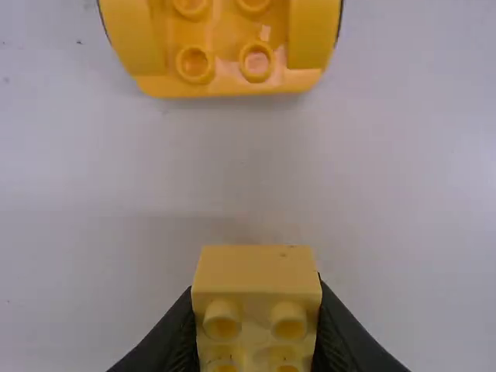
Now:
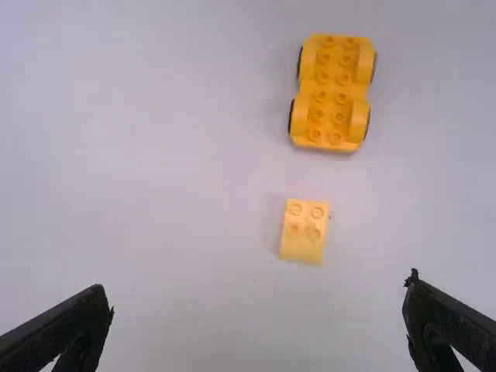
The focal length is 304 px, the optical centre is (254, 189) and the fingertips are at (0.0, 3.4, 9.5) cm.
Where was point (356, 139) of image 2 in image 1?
[313, 54]
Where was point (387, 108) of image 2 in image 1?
out of view
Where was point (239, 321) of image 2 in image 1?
out of view
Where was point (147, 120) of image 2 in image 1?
out of view
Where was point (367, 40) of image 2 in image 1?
out of view
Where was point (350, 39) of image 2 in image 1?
out of view
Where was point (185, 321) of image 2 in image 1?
out of view
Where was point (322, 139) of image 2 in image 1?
[219, 74]
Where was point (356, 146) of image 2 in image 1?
[316, 75]
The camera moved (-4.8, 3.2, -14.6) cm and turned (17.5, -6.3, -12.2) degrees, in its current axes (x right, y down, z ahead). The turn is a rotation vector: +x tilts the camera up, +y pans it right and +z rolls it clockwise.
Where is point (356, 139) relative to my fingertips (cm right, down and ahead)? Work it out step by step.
Same point in image 1: (313, 54)
Lens distortion: small
Corrected for the turn = (313, 54) rotated by (-17.5, 6.3, 12.2) degrees = (359, 169)
Shift in y = 169 − 139 = 30 px
Pixels from centre = 169 − 189 = -20 px
Depth = (focal length × move down − pixels from centre × move ahead) / shift = (304 × 3.2 − (-20) × (-14.6)) / 30 = (972.8 − 292) / 30 = 680.8 / 30 = 22.7 cm
Right of the camera = (x − centre x) × depth / focal length = (356 − 254) × 22.7 / 304 = 7.6 cm
Down from the camera = (y − centre y) × depth / focal length = (139 − 189) × 22.7 / 304 = -3.7 cm
Offset = (right, down, depth) − fingertips = (7.6, -3.7, 22.7) − (0.0, 3.4, 9.5) = (7.6, -7.1, 13.2) cm
Between the fingers? no
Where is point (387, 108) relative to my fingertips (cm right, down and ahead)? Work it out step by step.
Same point in image 1: out of view, so can't triangulate
Estimated depth ≈ 25.0 cm
Right of the camera ≈ 11.1 cm
Down from the camera ≈ -6.7 cm
Offset = (right, down, depth) − fingertips = (11.1, -6.7, 25.0) − (0.0, 3.4, 9.5) = (11.1, -10.1, 15.5) cm
Between the fingers? no
